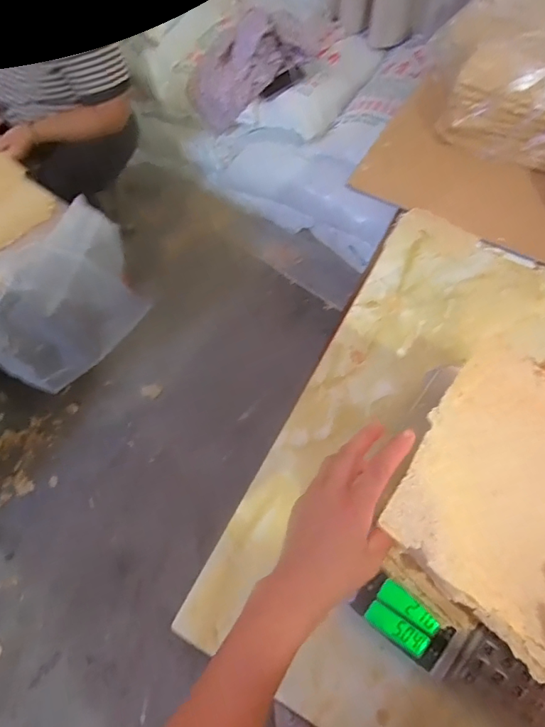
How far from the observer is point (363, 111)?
153.6cm

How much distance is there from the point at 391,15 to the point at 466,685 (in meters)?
2.008

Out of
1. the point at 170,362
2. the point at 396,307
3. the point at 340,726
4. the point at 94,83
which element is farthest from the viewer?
the point at 170,362

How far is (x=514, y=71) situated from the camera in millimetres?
883

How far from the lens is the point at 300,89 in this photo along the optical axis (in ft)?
4.947

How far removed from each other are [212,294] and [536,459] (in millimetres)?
1366

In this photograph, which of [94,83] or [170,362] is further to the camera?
[170,362]

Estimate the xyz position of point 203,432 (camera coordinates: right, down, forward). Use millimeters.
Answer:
(-225, 223, 1500)

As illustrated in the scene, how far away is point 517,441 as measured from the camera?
44.8 centimetres

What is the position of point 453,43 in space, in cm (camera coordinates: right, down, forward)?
(38.6, -68.2, 97.6)

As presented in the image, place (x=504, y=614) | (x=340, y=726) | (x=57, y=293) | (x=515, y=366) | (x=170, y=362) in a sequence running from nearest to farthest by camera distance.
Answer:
(x=504, y=614), (x=515, y=366), (x=340, y=726), (x=57, y=293), (x=170, y=362)

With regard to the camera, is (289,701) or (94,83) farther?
(94,83)

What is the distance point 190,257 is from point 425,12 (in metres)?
1.216

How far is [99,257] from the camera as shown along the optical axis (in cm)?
113.2

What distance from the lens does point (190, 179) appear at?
178.4cm

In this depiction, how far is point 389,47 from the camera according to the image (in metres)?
1.765

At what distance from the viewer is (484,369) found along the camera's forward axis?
0.446 meters

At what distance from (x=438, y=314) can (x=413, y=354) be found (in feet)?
0.314

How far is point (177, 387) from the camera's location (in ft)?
5.149

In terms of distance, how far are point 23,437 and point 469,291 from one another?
1278 mm

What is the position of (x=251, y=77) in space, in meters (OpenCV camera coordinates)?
(-0.070, -0.969, 1.553)

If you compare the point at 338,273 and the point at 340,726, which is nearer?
the point at 340,726

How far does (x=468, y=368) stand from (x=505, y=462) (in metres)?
0.097
